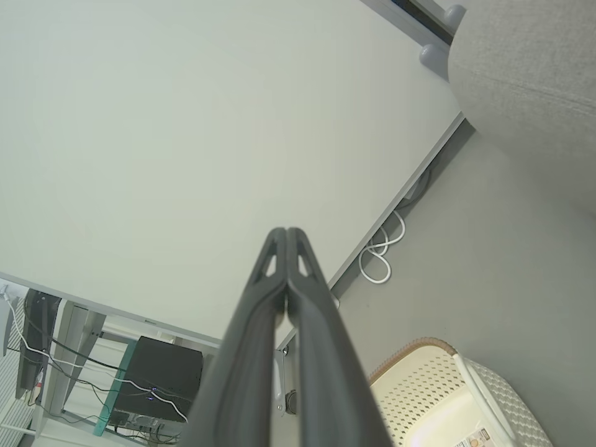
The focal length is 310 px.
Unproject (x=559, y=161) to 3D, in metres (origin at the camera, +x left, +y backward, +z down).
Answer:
(-0.213, -0.246, -0.050)

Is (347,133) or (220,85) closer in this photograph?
(220,85)

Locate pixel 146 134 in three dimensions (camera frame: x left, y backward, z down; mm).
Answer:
(320, -626, -187)

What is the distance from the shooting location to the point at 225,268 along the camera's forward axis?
2.729 ft

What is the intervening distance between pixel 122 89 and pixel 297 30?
35.6 centimetres

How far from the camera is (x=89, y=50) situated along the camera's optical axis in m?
0.533

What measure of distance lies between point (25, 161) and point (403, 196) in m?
0.905

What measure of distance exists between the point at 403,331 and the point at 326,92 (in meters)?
0.551

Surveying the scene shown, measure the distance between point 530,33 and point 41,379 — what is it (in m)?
1.625

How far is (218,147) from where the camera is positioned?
0.659 meters

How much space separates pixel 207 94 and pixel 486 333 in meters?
0.684

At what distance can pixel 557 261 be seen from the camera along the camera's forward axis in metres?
0.477

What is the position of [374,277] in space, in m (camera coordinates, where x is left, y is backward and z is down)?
(-0.213, -0.859, 0.150)

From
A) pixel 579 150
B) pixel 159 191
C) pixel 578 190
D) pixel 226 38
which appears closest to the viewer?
pixel 579 150

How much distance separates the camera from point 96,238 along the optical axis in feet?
2.426

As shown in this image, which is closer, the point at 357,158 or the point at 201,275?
the point at 357,158

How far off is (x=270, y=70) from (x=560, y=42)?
0.485 m

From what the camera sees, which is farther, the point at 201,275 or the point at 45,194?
the point at 201,275

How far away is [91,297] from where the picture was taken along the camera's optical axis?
2.729 ft

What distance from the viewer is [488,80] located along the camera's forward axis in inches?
11.28

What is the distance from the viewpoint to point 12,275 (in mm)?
766

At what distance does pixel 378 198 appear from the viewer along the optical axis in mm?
776

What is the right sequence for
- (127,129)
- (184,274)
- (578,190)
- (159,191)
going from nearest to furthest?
(578,190) < (127,129) < (159,191) < (184,274)
